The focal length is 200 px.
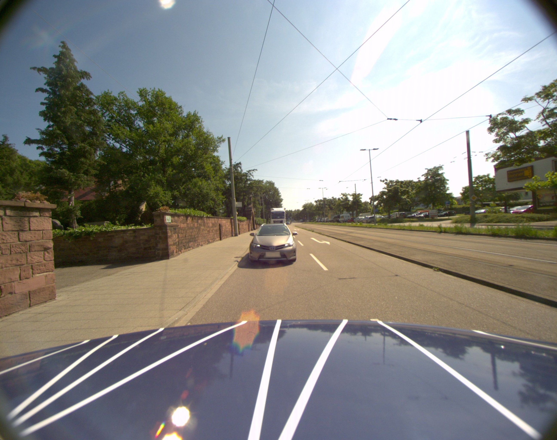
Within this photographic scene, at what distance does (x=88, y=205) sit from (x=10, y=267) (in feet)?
110

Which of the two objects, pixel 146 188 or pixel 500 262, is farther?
pixel 146 188

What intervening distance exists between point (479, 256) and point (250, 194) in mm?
29358

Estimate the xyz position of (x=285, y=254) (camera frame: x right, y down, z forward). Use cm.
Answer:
(20, 109, 660)

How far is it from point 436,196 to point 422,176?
14.9 ft

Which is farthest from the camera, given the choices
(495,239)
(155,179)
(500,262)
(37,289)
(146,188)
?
(155,179)

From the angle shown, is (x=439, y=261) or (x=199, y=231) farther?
(x=199, y=231)

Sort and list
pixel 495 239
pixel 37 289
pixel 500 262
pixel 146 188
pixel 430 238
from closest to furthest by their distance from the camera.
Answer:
pixel 37 289, pixel 500 262, pixel 495 239, pixel 430 238, pixel 146 188

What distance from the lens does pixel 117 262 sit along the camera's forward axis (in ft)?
28.5

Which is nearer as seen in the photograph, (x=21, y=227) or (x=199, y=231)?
(x=21, y=227)

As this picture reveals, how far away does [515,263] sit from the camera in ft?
19.3

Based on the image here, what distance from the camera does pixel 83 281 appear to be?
239 inches

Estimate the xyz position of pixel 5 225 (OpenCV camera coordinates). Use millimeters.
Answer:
(-4744, 61, 3382)

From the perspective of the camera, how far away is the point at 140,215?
3244 centimetres

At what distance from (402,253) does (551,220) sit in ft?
64.6

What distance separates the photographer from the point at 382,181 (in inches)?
1663

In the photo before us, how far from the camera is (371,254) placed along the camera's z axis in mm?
9071

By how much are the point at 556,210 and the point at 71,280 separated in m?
35.8

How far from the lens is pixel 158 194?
1939 cm

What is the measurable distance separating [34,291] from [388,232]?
2036 centimetres

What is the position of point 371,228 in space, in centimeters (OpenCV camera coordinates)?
(1127, 76, 2410)

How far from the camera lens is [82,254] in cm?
868

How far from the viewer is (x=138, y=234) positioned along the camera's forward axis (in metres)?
8.64
